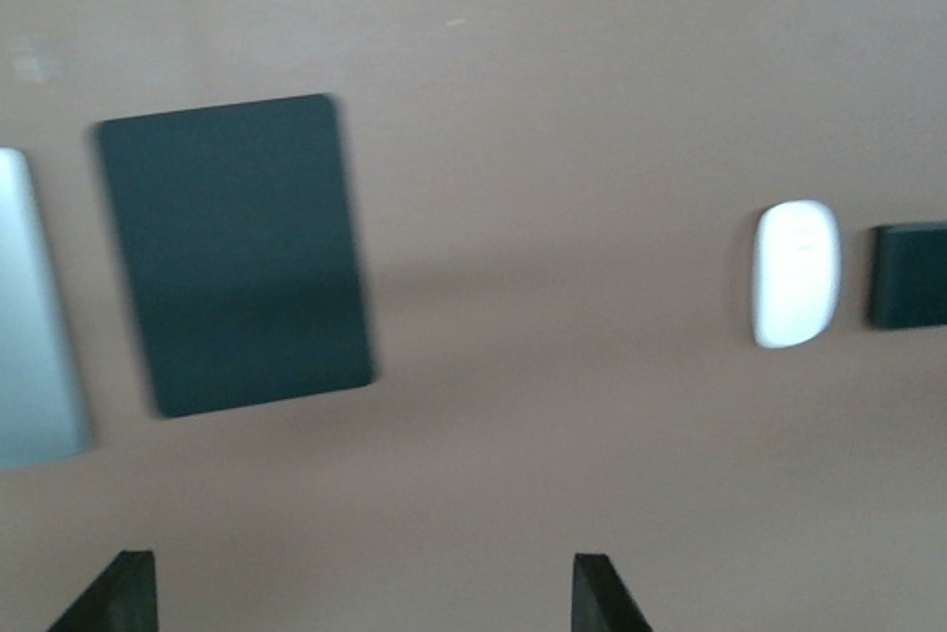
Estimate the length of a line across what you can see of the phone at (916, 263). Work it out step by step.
Actual span ≈ 8.6 cm
Edges: (911, 329), (920, 224)
Span in the image = √((920 − 911)² + (329 − 224)²) = 105 px
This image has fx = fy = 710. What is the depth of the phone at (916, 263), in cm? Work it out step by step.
Distance = focal length × actual span / span in the image = 710 × 8.6 / 105 = 58.2 cm
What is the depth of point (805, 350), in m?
0.568
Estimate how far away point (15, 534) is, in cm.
50.5
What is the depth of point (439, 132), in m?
0.487
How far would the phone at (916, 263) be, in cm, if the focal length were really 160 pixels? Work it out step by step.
Distance = focal length × actual span / span in the image = 160 × 8.6 / 105 = 13.1 cm
